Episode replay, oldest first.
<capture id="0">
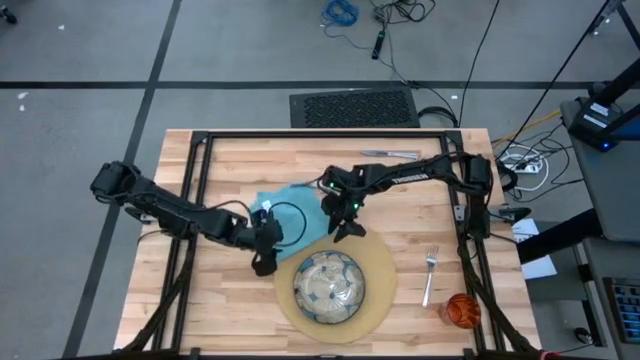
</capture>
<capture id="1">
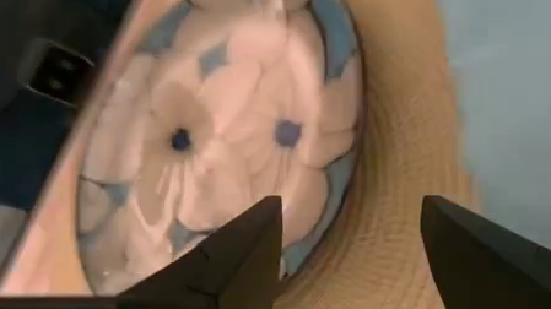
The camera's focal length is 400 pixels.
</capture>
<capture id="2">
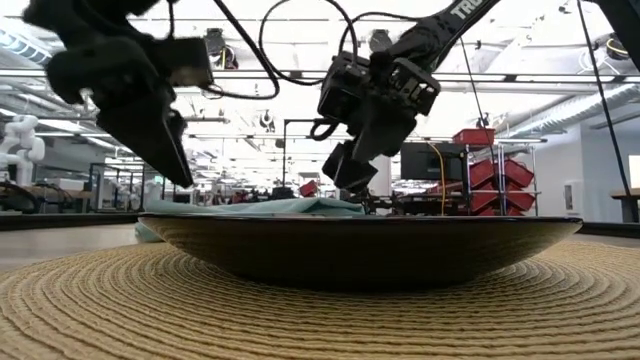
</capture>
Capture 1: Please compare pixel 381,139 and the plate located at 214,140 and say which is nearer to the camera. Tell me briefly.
Going with pixel 381,139.
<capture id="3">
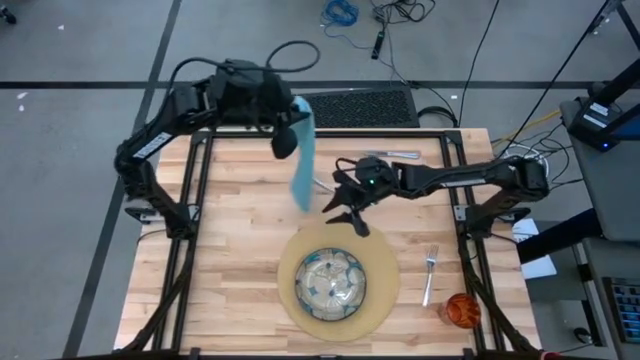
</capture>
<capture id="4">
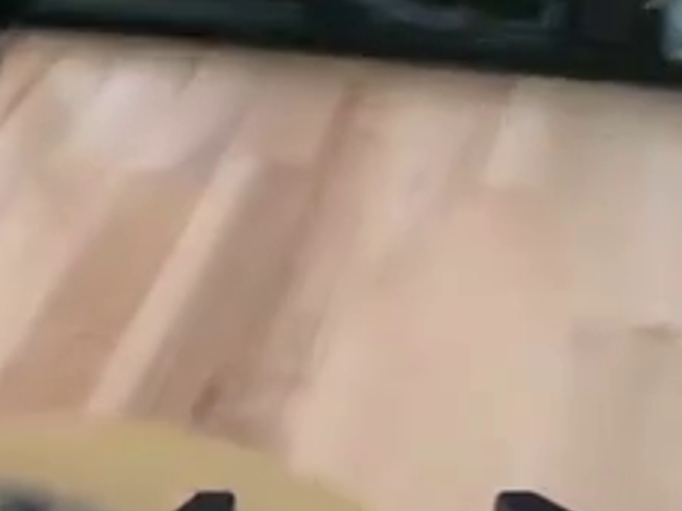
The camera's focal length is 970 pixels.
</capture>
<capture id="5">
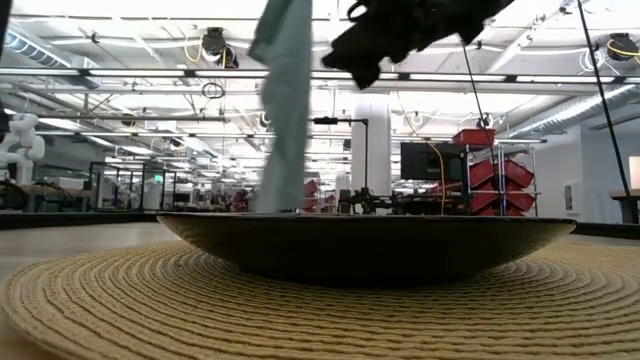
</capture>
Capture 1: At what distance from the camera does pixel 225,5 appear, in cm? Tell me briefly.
Around 25.4 centimeters.
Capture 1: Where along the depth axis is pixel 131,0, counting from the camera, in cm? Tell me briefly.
74.6 centimeters from the camera.
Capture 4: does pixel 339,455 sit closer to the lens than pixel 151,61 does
Yes.
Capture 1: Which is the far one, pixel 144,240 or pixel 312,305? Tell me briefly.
Probably pixel 144,240.
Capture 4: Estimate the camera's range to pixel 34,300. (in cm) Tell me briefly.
Pixel 34,300 sits about 43.0 centimeters away.
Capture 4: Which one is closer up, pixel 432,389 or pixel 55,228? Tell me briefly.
Pixel 432,389 is the nearer one.
